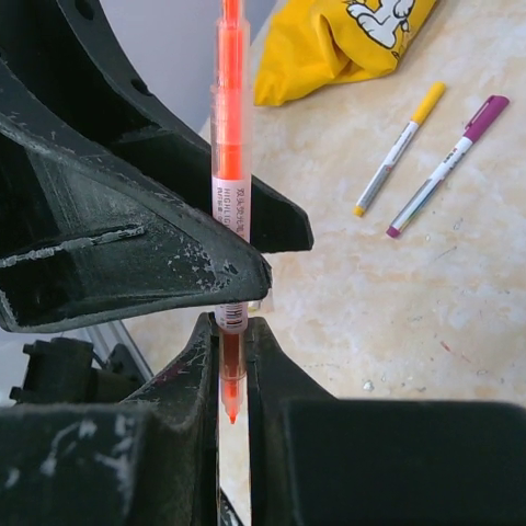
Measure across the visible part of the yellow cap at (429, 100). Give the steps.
Actual span ≈ 4.2 cm
Edge pixels: (416, 122), (442, 82)
Span in the image = √((442 − 416)² + (122 − 82)²) = 48 px
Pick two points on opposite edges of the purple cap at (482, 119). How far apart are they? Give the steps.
Actual span ≈ 3.9 cm
Edge pixels: (468, 137), (501, 97)
Span in the image = √((501 − 468)² + (137 − 97)²) = 52 px
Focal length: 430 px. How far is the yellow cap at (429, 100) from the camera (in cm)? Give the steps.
Distance = focal length × actual span / span in the image = 430 × 4.2 / 48 = 37.6 cm
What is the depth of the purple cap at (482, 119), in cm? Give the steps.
Distance = focal length × actual span / span in the image = 430 × 3.9 / 52 = 32.2 cm
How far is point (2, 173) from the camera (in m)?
0.122
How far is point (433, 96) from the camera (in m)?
0.390
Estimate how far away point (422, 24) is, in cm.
44.4
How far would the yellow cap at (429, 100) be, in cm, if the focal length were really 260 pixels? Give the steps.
Distance = focal length × actual span / span in the image = 260 × 4.2 / 48 = 22.8 cm
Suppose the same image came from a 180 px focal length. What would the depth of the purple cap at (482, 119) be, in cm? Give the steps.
Distance = focal length × actual span / span in the image = 180 × 3.9 / 52 = 13.5 cm
